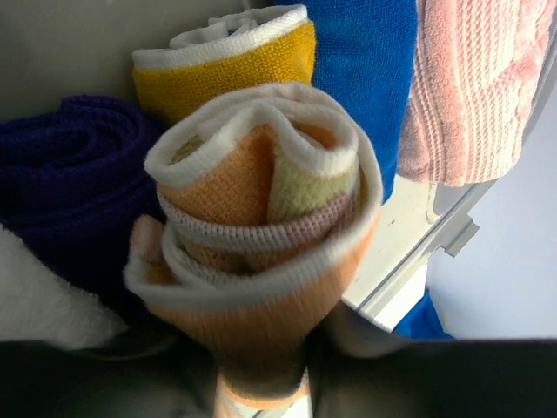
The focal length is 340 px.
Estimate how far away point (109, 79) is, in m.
0.13
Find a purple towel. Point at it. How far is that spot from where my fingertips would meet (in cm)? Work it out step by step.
Where the fingertips would meet: pixel (265, 268), depth ≈ 14.8 cm
Purple towel: pixel (76, 187), depth ≈ 9.1 cm
Ahead = object depth − fingertip depth = 9.1 − 14.8 = -5.7 cm
Right of the fingertips ≈ -4.8 cm
Down from the fingertips ≈ -3.1 cm
Total distance = √(ahead² + right² + down²) = √((-5.7)² + (-4.8)² + (-3.1)²) = 8.1 cm
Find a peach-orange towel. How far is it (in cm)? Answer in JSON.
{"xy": [267, 178], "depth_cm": 7.3}
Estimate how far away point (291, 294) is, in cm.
7.0
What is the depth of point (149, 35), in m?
0.13
